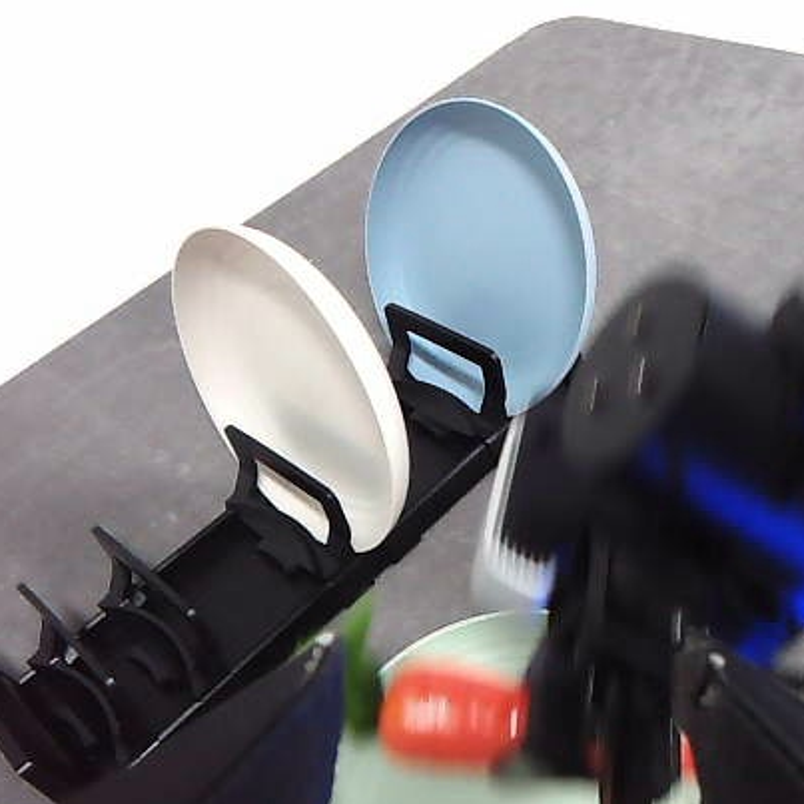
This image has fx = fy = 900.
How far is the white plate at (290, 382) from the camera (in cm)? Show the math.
True size: about 20.0 cm
Edges: (191, 230), (390, 529)
Size in pixels = sqrt((390 - 191)^2 + (529 - 230)^2) = 359 px
Distance from the camera = focal length * true size / size in pixels = 900 * 20.0 / 359 = 50.1 cm
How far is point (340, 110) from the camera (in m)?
0.93
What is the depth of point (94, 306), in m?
0.83
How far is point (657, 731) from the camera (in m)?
0.26
